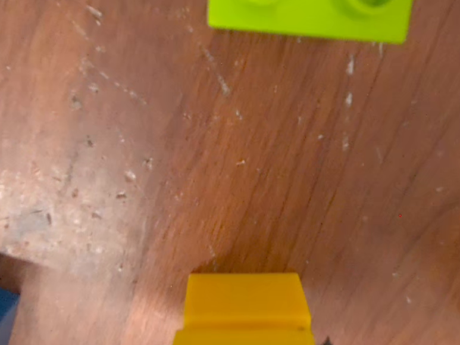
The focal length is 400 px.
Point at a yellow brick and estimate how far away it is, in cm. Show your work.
Pixel: (227, 301)
Opposite edges: (185, 301), (305, 300)
Apparent size = sqrt((305 - 185)^2 + (301 - 300)^2) = 120 px
Actual size ≈ 3.0 cm
Distance from the camera = focal length * actual size / apparent size = 400 * 3.0 / 120 = 10.0 cm
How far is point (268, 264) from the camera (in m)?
0.114
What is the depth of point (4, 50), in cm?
9.6
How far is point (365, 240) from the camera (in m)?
0.114
